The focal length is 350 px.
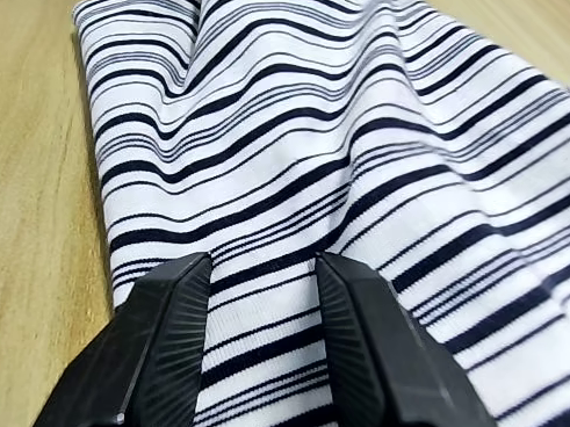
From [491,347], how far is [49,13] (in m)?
0.262

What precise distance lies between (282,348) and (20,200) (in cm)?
11.0

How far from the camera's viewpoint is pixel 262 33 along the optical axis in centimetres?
14.8

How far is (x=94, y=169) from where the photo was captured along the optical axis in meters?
0.136

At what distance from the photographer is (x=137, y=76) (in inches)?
5.96

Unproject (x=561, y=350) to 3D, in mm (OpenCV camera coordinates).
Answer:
(60, 30, 77)

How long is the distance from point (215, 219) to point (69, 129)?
0.085 m

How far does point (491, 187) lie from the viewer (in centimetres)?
12.3

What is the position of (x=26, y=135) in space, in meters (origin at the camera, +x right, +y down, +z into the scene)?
(-0.107, -0.032, 0.144)

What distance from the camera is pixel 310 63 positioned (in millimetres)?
148

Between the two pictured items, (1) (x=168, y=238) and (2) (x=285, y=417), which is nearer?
(2) (x=285, y=417)

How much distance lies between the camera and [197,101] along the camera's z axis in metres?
0.146

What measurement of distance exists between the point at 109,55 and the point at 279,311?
0.448 feet

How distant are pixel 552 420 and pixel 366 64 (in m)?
0.129

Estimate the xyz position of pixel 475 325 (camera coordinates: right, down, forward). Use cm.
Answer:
(4.3, 2.6, 8.1)

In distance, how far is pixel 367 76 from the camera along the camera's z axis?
141mm

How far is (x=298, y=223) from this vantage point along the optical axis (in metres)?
0.111

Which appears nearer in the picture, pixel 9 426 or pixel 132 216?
pixel 9 426

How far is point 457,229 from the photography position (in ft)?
0.305

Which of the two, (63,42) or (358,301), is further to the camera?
(63,42)

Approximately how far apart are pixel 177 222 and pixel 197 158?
2.8 centimetres

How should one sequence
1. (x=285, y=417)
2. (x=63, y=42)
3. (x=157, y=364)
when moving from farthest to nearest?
(x=63, y=42), (x=285, y=417), (x=157, y=364)

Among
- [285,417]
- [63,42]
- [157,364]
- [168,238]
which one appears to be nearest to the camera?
[157,364]
